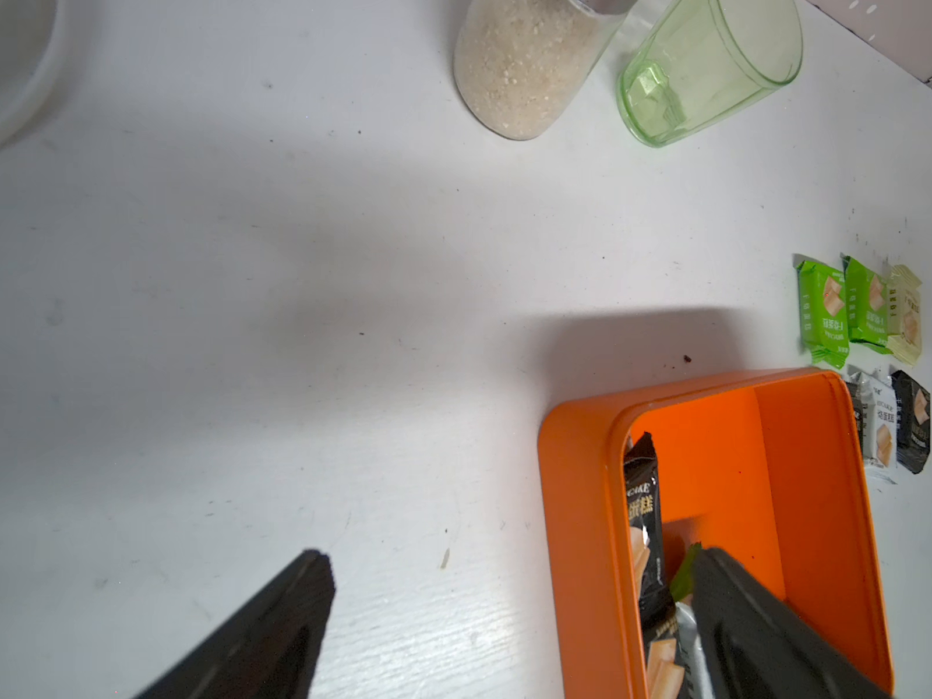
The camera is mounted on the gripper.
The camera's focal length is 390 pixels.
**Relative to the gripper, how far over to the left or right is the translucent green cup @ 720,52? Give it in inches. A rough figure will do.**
right by 4 in

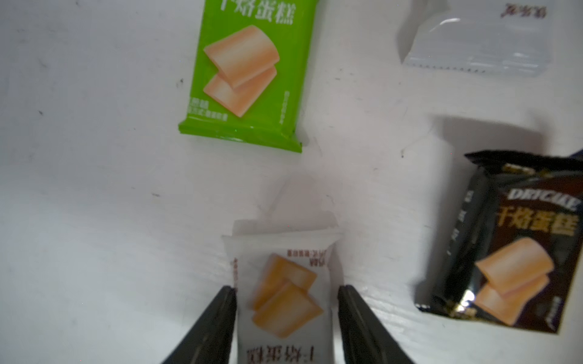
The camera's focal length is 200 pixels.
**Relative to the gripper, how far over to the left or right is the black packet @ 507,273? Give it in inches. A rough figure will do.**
right by 3 in

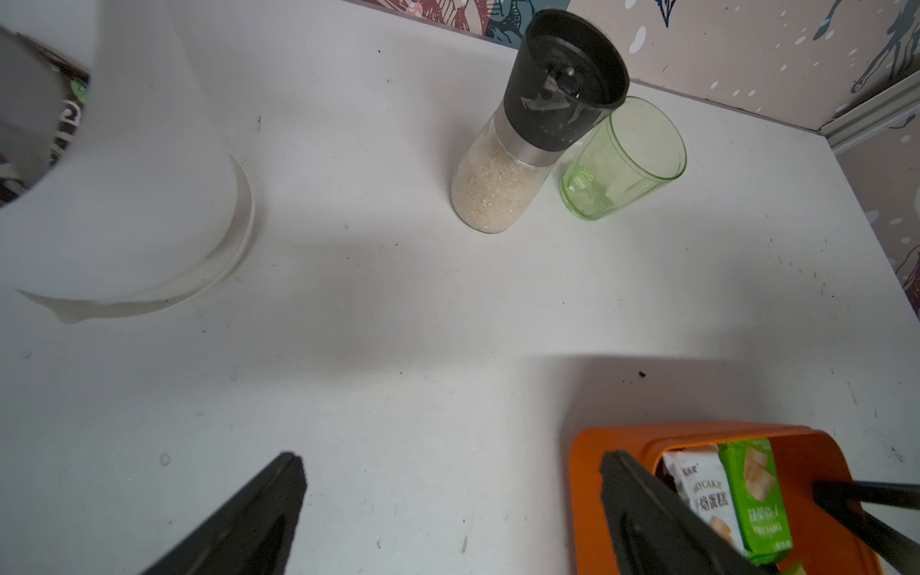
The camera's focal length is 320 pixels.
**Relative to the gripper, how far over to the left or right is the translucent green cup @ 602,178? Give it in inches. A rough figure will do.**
right by 5 in

